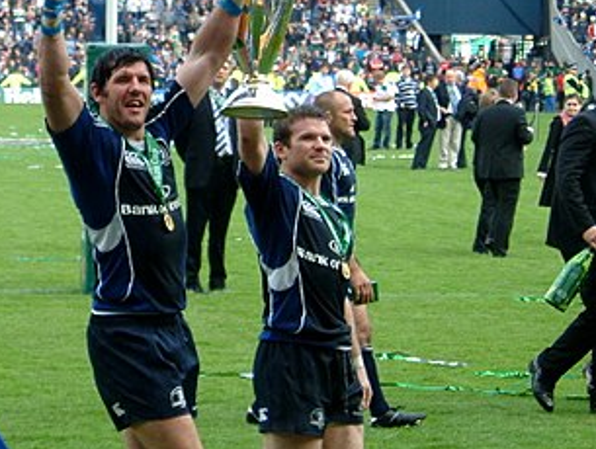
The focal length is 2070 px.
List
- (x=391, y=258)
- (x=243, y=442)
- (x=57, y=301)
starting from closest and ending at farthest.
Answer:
(x=243, y=442) < (x=57, y=301) < (x=391, y=258)

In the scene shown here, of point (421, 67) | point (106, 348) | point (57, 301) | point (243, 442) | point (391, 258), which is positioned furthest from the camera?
point (421, 67)

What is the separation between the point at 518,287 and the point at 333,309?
12.0 metres

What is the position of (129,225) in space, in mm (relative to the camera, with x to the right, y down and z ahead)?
(-549, 3, 6752)

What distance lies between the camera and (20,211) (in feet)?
84.3

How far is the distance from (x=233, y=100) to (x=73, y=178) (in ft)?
1.99

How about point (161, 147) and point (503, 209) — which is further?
point (503, 209)

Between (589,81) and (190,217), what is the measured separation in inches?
1534

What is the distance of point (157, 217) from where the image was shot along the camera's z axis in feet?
22.3

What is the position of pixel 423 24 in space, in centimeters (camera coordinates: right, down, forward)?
(394, -632, 6564)

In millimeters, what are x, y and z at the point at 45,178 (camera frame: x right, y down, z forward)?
(-3822, -697, 31313)

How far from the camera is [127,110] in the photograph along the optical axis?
22.3ft

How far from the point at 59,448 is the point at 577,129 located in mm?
3612

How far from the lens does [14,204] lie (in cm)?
2678

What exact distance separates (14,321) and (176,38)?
4149cm

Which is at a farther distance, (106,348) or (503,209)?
(503,209)

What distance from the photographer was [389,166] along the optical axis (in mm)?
35997

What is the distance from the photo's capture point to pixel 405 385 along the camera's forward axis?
43.0 feet

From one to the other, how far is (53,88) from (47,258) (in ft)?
47.1

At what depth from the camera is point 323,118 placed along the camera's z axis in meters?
7.32

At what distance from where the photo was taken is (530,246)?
75.5 feet

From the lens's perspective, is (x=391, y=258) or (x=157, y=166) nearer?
(x=157, y=166)

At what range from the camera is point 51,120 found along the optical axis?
6.56 meters
